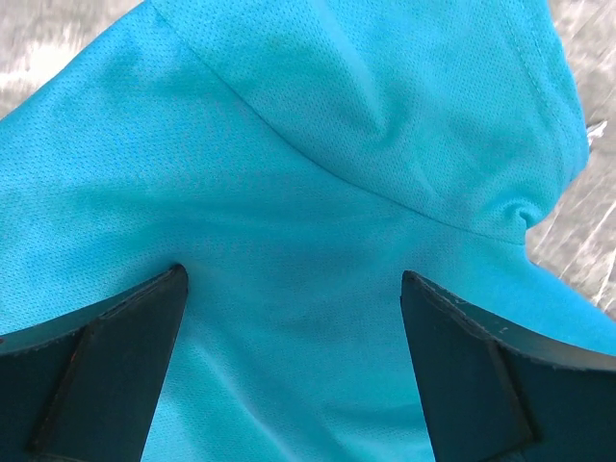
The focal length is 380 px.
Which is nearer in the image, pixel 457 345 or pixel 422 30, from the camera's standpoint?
pixel 457 345

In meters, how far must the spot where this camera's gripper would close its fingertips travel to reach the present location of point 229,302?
0.03

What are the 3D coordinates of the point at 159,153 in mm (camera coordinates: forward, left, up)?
(136, 53, 29)

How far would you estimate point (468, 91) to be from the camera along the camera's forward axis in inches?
5.99

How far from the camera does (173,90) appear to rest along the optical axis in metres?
0.13

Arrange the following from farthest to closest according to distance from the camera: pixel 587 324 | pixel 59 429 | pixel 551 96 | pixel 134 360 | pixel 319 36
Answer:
1. pixel 587 324
2. pixel 551 96
3. pixel 319 36
4. pixel 134 360
5. pixel 59 429

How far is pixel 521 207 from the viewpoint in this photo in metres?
0.17

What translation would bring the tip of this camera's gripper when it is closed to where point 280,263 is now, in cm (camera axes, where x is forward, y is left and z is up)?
(0.9, 0.5, 0.5)

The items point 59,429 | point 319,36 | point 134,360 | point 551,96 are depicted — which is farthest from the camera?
point 551,96

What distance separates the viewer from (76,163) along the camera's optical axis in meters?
0.13

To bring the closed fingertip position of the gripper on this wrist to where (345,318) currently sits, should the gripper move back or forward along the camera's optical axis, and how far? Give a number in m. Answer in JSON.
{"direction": "forward", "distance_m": 0.021}

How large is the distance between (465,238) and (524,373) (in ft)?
0.38

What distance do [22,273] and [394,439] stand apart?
18.1 cm

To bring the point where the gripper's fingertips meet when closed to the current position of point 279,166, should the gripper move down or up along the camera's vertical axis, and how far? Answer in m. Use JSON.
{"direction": "up", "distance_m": 0.043}

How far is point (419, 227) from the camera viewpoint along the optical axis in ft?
0.54

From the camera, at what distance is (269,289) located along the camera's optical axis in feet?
0.52

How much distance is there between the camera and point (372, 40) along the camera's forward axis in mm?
139

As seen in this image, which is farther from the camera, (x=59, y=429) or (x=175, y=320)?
(x=175, y=320)

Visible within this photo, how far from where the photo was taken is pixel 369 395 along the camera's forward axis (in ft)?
0.60

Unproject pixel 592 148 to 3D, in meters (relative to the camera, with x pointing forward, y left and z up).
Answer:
(0.175, -0.135, 0.040)

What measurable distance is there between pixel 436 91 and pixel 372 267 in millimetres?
77

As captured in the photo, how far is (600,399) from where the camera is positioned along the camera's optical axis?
4.9cm

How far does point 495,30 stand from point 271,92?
0.298 ft

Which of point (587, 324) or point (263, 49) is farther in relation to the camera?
point (587, 324)

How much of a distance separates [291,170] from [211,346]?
0.08m

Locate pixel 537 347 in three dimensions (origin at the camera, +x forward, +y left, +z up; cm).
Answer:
(7.4, -4.6, -2.3)

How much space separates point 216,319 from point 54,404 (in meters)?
0.09
